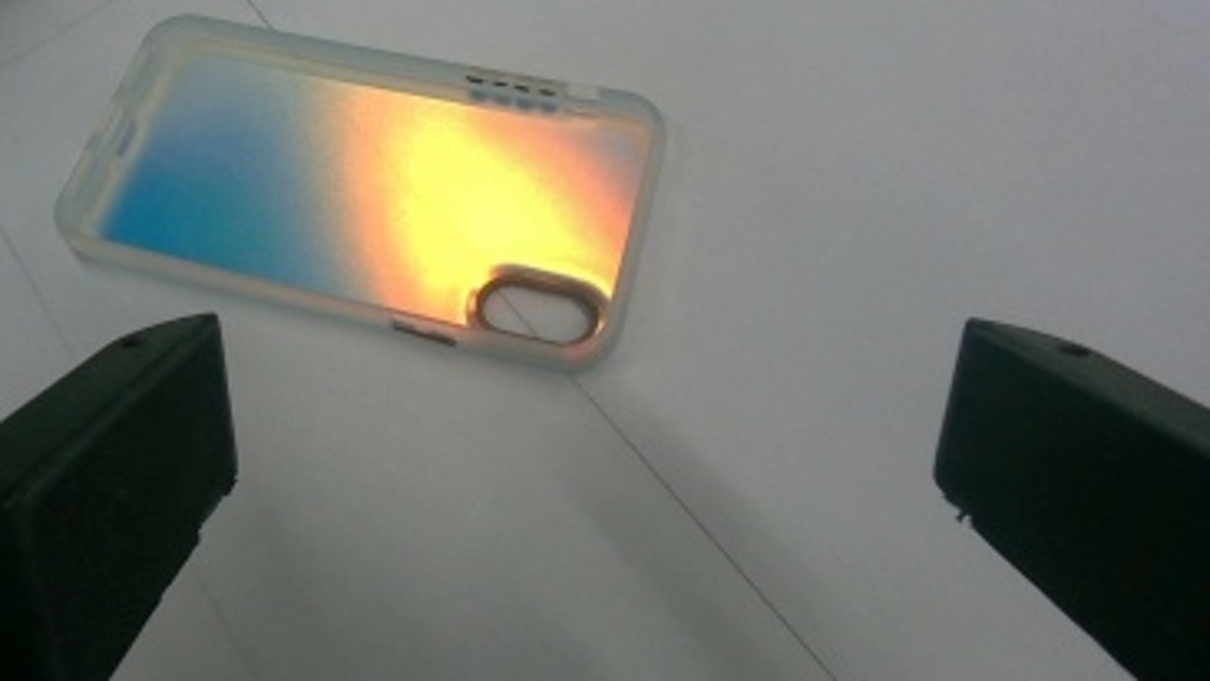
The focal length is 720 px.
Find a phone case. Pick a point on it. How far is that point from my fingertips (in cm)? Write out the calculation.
Where the fingertips would meet: at (571, 345), depth ≈ 11.2 cm
Phone case: at (365, 180), depth ≈ 18.9 cm
Ahead = object depth − fingertip depth = 18.9 − 11.2 = 7.7 cm
Right of the fingertips ≈ -4.8 cm
Down from the fingertips ≈ -3.9 cm
Straight-line distance = √(ahead² + right² + down²) = √(7.7² + (-4.8)² + (-3.9)²) = 9.9 cm
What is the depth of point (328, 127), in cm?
19.6
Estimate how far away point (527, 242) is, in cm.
18.0
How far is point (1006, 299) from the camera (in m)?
0.167
